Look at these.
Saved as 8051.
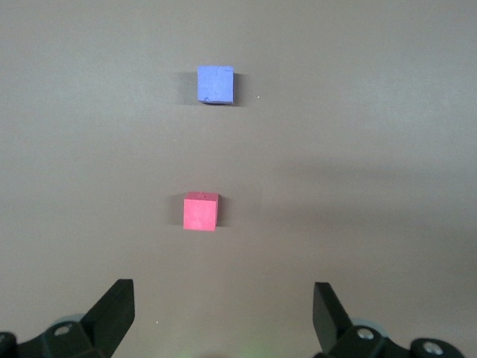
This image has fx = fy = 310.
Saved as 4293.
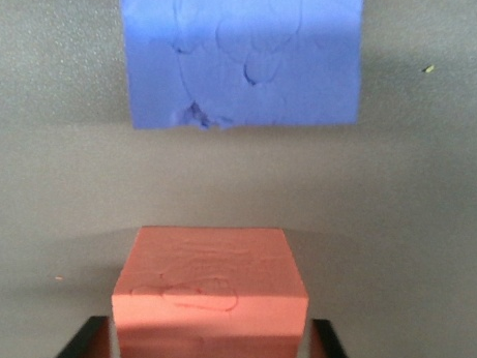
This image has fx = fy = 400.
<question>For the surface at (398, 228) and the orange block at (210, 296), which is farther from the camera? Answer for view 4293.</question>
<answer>the surface at (398, 228)</answer>
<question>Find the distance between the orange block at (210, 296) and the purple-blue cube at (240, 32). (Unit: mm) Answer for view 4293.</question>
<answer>roughly 76 mm</answer>
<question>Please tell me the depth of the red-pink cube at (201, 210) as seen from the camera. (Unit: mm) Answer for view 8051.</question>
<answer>roughly 573 mm</answer>
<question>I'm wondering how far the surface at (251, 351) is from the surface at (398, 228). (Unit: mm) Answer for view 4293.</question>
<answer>roughly 95 mm</answer>
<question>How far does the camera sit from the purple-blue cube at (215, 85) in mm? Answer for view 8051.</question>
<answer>roughly 533 mm</answer>
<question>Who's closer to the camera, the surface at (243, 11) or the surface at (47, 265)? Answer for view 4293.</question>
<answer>the surface at (243, 11)</answer>
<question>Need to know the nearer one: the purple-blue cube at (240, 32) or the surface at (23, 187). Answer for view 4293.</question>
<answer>the purple-blue cube at (240, 32)</answer>
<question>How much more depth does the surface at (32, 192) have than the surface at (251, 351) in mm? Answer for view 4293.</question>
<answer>roughly 42 mm</answer>
